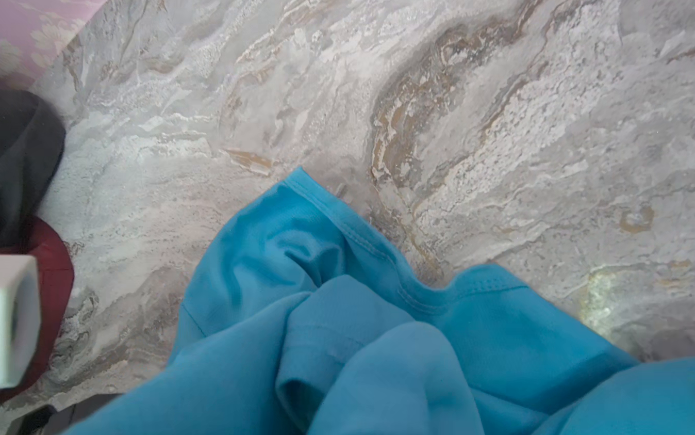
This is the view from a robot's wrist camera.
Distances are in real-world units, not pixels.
The distance from the spot at pixel (387, 238) to the spot at pixel (567, 251) is 9.5 cm.
The distance from the spot at pixel (68, 222) to the spot at pixel (390, 15) is 34.8 cm.
The distance from the spot at pixel (591, 171) to the spot at pixel (493, 281) is 7.3 cm.
From where the picture was taken, the spot at pixel (493, 281) is about 17.2 cm away.
Out of the spot at pixel (387, 238) and the spot at pixel (567, 251), the one further from the camera is the spot at pixel (387, 238).
Between the spot at pixel (390, 15) and the spot at pixel (591, 171), the one more in the foreground is the spot at pixel (591, 171).
The spot at pixel (68, 222) sits 35.2 cm from the camera.
